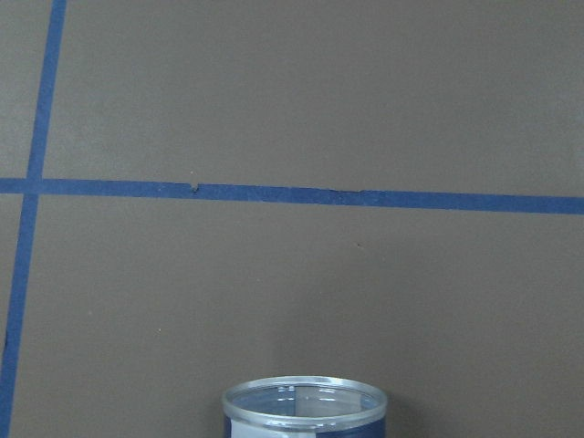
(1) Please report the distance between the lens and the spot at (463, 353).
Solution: About 23.9 cm.
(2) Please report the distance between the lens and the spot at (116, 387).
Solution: About 24.6 cm.
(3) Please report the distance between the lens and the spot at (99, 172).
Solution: About 26.6 cm.
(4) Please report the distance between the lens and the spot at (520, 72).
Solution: About 26.2 cm.
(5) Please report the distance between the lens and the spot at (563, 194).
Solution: About 24.9 cm.
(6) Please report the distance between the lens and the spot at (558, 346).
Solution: About 23.7 cm.
